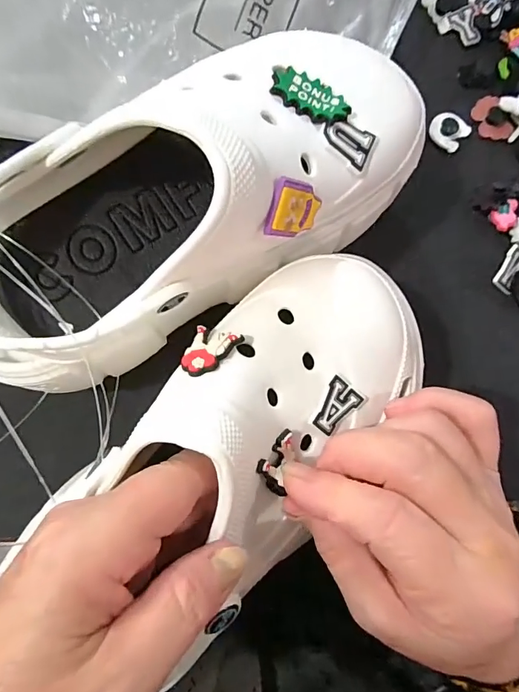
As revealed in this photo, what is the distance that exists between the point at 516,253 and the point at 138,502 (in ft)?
0.868

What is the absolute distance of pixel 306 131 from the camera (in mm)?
188

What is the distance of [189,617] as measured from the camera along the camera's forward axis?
0.437ft

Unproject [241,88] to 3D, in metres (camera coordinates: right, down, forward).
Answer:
(-0.008, -0.110, 0.191)

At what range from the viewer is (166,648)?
0.127 metres

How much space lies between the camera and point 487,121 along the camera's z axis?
0.307m

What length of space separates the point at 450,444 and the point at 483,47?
0.301m

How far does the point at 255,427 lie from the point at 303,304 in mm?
58

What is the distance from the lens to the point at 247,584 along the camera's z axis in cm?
18.3

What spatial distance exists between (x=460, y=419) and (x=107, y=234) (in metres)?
0.176

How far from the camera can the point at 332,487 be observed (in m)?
0.162

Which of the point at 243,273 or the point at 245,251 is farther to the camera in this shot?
the point at 243,273

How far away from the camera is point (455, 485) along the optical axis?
0.154 metres

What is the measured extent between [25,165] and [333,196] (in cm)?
13.0

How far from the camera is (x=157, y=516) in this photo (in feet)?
0.453

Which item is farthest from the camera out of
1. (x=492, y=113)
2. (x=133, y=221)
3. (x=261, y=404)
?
(x=492, y=113)

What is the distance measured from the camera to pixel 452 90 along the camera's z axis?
0.316 meters

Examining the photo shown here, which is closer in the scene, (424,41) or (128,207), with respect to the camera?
(128,207)

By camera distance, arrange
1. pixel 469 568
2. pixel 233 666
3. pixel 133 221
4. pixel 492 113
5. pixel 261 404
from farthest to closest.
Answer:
1. pixel 492 113
2. pixel 233 666
3. pixel 133 221
4. pixel 261 404
5. pixel 469 568

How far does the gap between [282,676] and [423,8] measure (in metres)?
0.443

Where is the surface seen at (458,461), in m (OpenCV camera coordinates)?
(0.073, 0.042, 0.162)

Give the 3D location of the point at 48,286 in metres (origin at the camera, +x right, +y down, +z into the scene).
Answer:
(-0.098, -0.027, 0.201)
